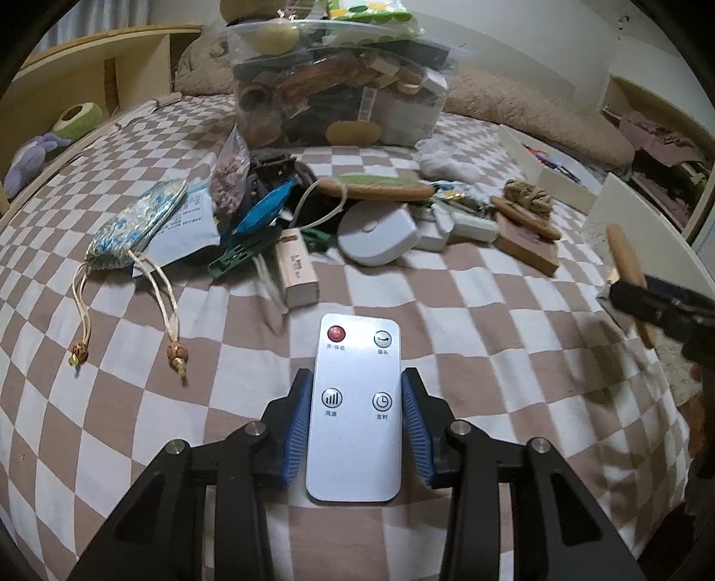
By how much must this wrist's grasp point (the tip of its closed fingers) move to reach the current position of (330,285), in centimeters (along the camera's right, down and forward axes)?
(-1.5, -4.8, 4.5)

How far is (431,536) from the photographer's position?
0.271ft

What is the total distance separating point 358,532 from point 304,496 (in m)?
0.027

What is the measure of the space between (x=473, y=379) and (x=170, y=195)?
24.4cm

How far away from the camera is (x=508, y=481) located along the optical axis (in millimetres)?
63

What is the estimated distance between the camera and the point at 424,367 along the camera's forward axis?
0.465ft

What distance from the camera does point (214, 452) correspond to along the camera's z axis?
0.225 feet

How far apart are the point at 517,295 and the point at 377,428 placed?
15.8 cm

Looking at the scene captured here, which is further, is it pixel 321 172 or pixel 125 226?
pixel 321 172

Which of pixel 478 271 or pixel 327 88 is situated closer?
pixel 478 271

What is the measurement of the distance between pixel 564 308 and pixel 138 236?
336 mm

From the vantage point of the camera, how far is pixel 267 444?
0.073 m

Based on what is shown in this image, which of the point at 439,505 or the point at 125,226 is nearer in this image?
the point at 439,505

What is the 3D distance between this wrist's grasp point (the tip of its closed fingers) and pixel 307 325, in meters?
0.042

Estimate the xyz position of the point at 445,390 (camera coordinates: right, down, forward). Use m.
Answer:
(0.047, 0.044, 0.133)

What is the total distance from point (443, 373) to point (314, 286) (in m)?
0.086

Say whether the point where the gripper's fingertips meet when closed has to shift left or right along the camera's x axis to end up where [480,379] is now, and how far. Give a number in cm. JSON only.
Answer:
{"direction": "right", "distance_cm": 7.1}

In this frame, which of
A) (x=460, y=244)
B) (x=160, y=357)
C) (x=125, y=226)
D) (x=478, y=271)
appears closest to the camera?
(x=160, y=357)

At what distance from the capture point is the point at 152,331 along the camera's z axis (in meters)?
0.129

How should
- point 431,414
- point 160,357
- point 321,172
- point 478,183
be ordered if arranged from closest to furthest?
1. point 431,414
2. point 160,357
3. point 321,172
4. point 478,183

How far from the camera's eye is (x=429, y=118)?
364mm

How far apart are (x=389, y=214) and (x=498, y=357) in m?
0.118

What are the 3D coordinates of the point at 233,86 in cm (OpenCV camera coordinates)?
(-16.8, -30.6, 26.1)

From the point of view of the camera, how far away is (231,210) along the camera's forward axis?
19.1 cm

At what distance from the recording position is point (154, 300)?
0.143 metres

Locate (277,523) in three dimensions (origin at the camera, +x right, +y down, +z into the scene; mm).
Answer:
(-31, 87, 81)

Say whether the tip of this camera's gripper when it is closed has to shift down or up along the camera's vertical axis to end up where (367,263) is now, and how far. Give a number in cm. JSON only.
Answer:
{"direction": "up", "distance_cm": 6.4}
